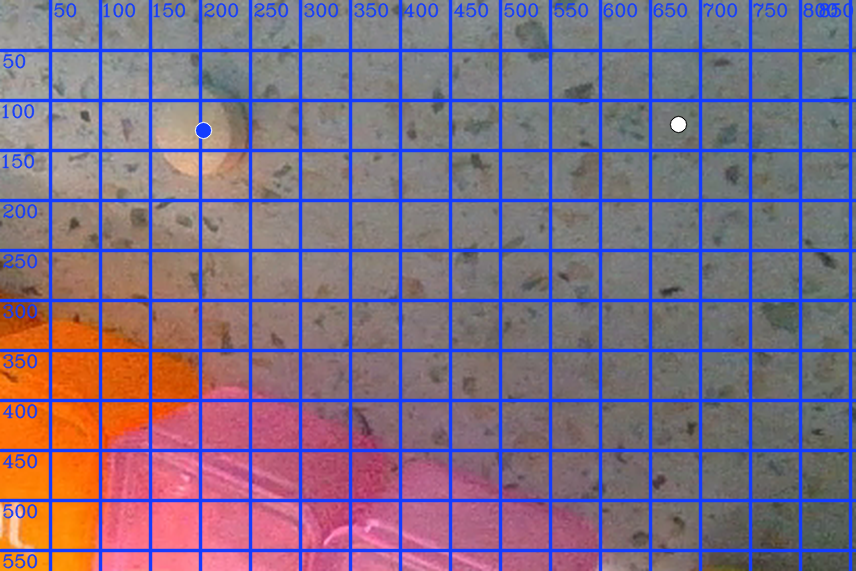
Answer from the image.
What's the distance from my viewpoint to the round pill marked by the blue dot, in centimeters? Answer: 10
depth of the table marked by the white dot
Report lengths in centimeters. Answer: 8
